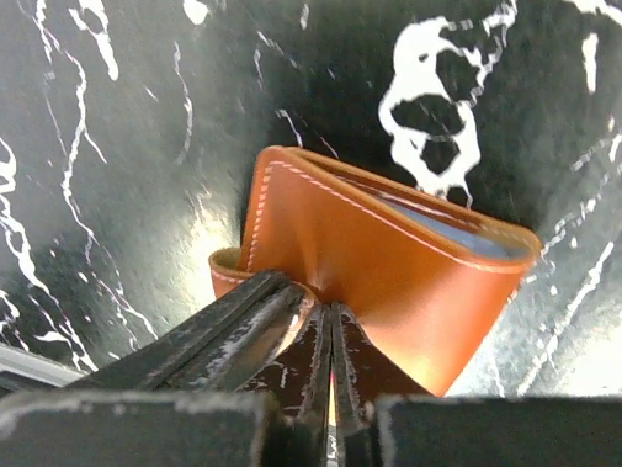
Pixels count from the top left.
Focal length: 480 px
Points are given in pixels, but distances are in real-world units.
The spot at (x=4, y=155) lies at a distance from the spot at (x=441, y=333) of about 16 centimeters.
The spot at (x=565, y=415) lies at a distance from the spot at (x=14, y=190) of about 21 centimeters.
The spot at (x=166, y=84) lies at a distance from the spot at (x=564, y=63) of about 10 centimeters.
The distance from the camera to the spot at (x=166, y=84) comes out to 14 centimeters.
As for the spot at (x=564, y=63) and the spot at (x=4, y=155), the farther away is the spot at (x=4, y=155).
